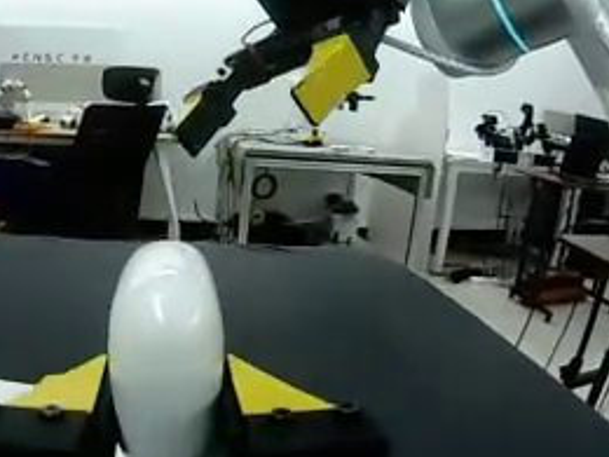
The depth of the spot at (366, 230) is 3.4 m.
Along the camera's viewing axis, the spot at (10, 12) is 2.5 m out.
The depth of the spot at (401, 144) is 3.1 m.
